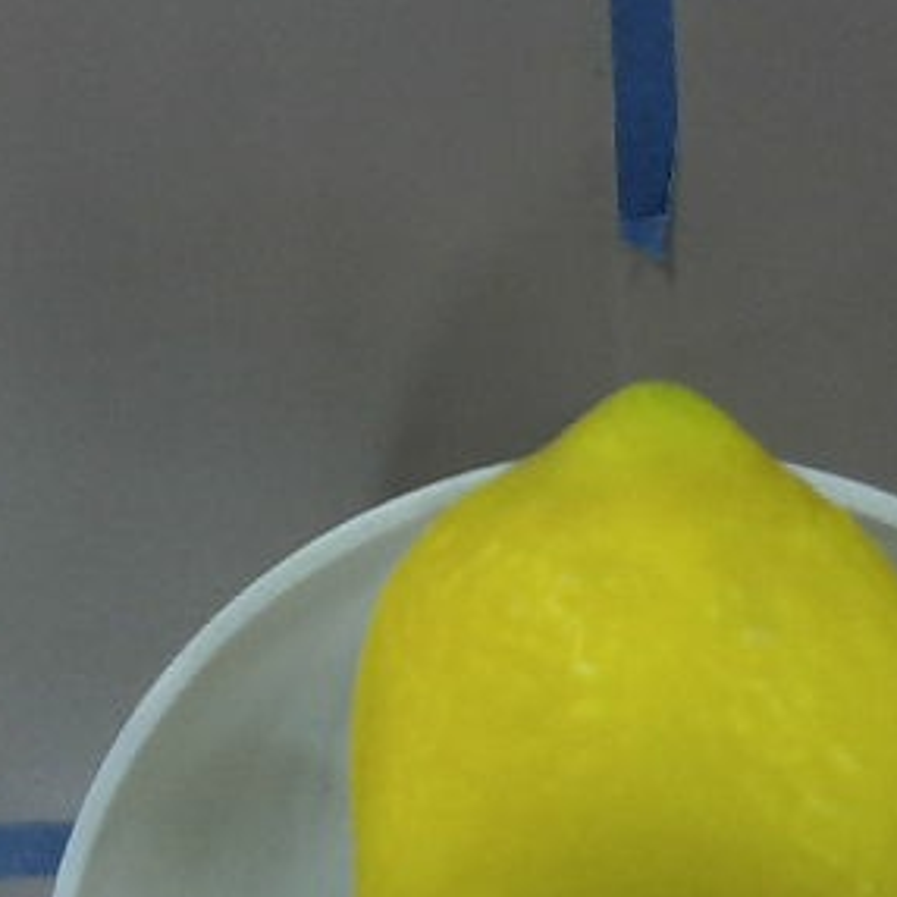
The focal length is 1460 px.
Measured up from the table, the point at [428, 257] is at 0 mm.
